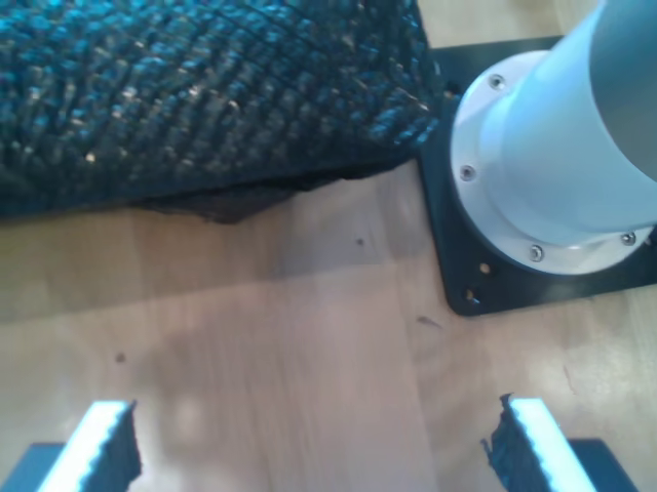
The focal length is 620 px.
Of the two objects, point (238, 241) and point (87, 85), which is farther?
point (238, 241)

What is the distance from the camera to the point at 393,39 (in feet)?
0.785

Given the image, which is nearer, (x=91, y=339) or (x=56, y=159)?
(x=56, y=159)

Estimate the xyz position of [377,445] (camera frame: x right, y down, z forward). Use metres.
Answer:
(0.024, 0.097, 0.314)

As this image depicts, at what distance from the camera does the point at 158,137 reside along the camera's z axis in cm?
22.1

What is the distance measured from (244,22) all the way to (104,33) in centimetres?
4.9

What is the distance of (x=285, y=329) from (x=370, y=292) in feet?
0.156

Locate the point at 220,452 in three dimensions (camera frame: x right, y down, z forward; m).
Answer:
(-0.052, 0.097, 0.302)

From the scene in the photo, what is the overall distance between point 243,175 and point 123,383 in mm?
131

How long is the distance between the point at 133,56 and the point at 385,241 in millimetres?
160

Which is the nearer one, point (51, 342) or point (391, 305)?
point (51, 342)

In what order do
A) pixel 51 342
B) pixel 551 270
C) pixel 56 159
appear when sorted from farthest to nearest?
1. pixel 551 270
2. pixel 51 342
3. pixel 56 159

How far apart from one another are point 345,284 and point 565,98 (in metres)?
0.136

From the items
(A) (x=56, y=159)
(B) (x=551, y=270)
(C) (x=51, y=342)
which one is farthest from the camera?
(B) (x=551, y=270)

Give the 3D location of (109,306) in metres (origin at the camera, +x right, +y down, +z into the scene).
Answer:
(-0.106, 0.027, 0.303)

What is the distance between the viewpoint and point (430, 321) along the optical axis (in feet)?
1.076

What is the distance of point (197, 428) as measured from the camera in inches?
11.87

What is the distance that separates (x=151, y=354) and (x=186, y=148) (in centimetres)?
12.2

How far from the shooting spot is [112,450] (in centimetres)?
11.3

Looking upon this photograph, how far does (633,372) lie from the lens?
13.48 inches

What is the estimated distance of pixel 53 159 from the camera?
0.216 meters

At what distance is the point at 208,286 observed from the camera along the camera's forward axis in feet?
1.024

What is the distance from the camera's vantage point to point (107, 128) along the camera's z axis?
21.8cm
